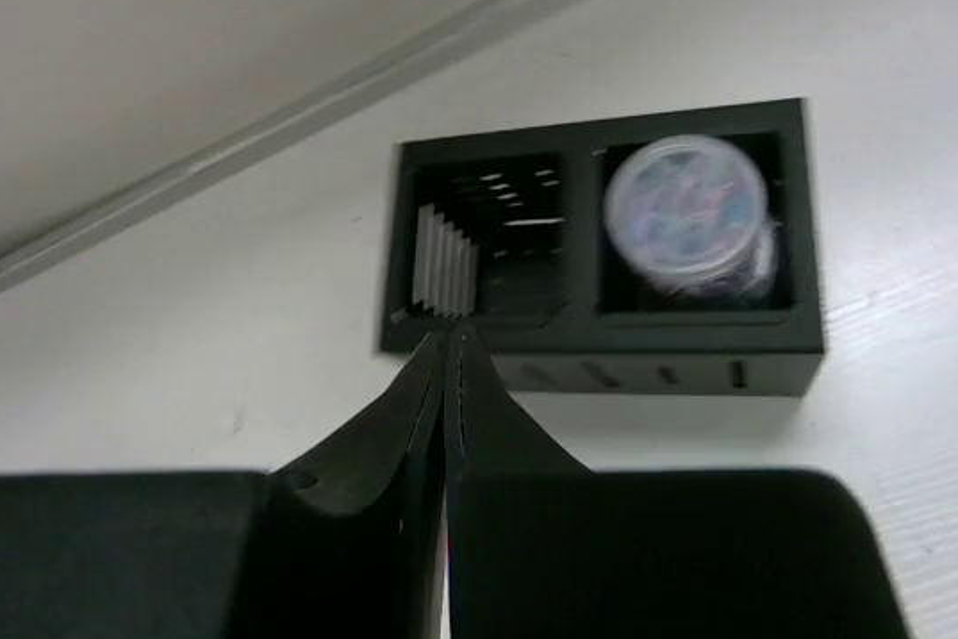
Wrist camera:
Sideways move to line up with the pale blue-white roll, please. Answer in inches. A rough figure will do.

right by 3

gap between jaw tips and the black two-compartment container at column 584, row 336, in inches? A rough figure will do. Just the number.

6

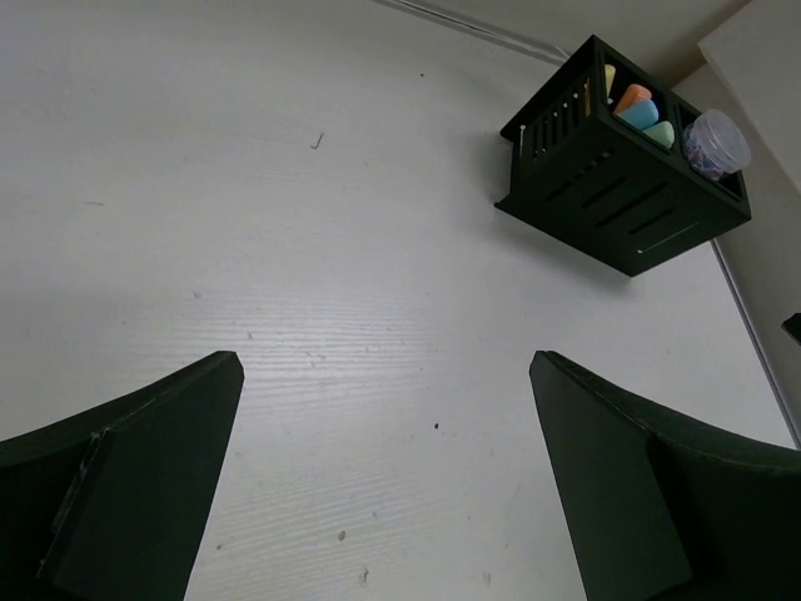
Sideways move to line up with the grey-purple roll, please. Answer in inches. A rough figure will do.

right by 11

